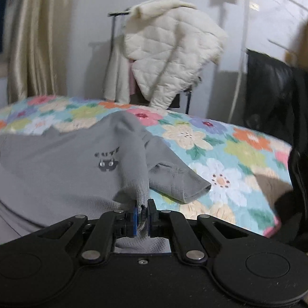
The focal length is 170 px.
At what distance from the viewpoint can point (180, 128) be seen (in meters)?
0.538

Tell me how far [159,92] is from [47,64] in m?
0.846

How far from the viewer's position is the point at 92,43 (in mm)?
1161

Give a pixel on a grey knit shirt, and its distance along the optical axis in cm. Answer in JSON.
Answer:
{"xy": [55, 170], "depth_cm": 29.0}

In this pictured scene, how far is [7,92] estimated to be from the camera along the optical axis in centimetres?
86.3

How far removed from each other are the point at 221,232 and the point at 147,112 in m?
0.590

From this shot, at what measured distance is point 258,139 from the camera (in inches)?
22.37

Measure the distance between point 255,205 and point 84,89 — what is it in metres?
1.472

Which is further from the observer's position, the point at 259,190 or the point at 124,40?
the point at 124,40

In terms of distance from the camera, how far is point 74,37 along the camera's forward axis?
1.153 meters

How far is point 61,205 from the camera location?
0.210 m

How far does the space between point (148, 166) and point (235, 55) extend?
1106 millimetres

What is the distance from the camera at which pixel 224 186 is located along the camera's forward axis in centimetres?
32.0

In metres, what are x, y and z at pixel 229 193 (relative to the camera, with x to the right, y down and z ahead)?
(0.143, 0.071, 0.305)

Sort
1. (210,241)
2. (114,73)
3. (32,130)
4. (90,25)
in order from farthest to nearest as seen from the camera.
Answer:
(90,25)
(114,73)
(32,130)
(210,241)

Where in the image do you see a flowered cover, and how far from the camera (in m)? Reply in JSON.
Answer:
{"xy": [223, 152], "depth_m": 0.443}

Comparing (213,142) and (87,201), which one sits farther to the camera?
(213,142)

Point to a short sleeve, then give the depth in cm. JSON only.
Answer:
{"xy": [178, 180], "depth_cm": 31.1}

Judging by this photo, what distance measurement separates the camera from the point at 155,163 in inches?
13.24

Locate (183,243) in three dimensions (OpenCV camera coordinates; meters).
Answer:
(0.012, 0.035, 0.062)
